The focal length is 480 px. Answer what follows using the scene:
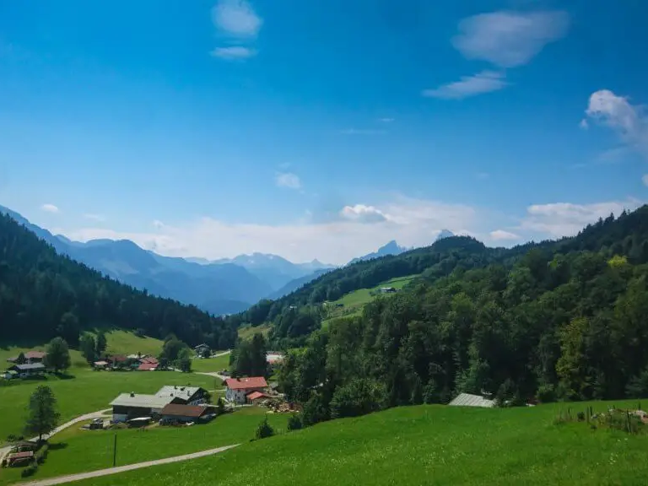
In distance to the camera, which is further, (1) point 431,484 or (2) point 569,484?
(1) point 431,484

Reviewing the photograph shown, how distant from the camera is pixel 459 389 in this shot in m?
78.7

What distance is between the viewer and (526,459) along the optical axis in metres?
24.8

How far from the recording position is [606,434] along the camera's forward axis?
26.6 meters

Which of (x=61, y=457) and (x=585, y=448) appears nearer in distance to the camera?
(x=585, y=448)

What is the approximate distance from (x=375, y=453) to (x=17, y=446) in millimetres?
65912

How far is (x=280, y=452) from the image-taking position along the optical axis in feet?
130

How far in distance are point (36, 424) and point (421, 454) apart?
69977 mm

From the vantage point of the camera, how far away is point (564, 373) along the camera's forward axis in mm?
68816

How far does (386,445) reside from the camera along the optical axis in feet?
118

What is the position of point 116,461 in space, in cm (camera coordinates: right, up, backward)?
(-2551, -2673, -5895)

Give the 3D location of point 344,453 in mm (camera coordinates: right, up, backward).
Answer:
(1518, -15544, -35640)

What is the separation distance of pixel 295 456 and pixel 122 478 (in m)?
18.5

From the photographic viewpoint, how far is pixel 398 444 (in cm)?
3570

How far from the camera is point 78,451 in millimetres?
68254

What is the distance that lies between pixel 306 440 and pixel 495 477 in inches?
881

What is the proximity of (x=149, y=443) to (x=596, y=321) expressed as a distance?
67.0 metres

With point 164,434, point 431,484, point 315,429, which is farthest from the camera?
point 164,434

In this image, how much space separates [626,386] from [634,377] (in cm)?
161

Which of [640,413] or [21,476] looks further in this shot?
[21,476]

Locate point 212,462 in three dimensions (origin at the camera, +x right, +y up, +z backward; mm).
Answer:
(-9470, -18593, -40749)

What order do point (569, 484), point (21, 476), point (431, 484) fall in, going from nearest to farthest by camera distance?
point (569, 484) < point (431, 484) < point (21, 476)

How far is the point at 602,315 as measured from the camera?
70547 mm
